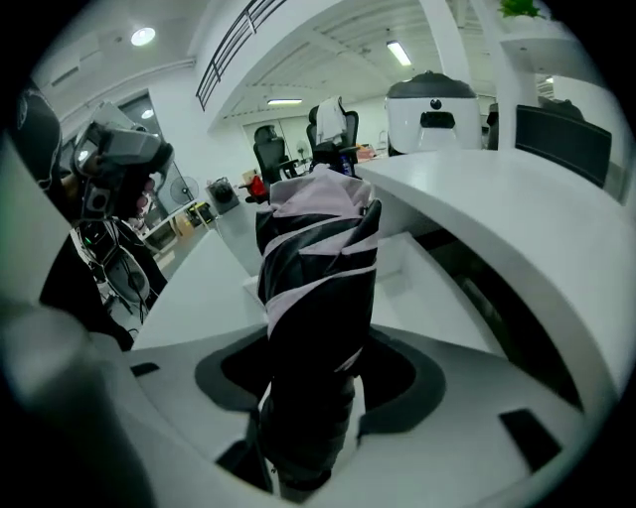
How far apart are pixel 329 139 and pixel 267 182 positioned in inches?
32.96

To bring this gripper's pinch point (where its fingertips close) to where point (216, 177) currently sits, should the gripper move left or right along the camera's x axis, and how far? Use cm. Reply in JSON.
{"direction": "left", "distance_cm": 284.7}

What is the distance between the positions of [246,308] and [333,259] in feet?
0.777

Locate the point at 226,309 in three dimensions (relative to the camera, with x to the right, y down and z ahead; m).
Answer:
(-0.139, 0.087, 0.196)

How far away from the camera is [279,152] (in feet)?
4.805

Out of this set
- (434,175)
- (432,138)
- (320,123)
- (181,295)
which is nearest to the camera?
(434,175)

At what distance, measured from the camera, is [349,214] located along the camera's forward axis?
83 millimetres

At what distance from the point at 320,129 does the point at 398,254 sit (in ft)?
4.480

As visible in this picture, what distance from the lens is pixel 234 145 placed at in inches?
136.49

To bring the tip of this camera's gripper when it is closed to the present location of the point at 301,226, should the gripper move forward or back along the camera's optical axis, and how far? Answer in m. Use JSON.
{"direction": "back", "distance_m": 0.022}

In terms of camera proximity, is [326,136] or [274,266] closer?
[274,266]

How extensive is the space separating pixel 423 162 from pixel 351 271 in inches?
6.31

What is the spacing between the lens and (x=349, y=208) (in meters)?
0.085

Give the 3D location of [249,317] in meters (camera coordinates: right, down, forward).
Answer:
(-0.123, 0.118, 0.243)

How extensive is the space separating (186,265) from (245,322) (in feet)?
0.443

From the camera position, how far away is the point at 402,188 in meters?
0.098

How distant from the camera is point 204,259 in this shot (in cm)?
18.7

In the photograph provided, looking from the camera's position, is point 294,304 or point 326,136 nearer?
point 294,304

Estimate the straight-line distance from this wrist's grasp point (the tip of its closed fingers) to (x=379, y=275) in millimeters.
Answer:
205

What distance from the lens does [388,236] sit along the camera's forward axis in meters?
0.247

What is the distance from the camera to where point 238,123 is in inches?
128.91

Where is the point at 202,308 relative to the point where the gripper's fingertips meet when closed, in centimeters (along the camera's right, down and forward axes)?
(-14.2, 2.0, 5.0)

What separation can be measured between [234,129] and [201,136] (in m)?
0.971

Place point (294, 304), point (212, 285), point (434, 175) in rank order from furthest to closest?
point (212, 285) → point (434, 175) → point (294, 304)

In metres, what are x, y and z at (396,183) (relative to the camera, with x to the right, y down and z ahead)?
(0.062, -0.055, 0.106)

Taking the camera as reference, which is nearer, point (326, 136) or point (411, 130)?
point (411, 130)

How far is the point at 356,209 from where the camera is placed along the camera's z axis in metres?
0.085
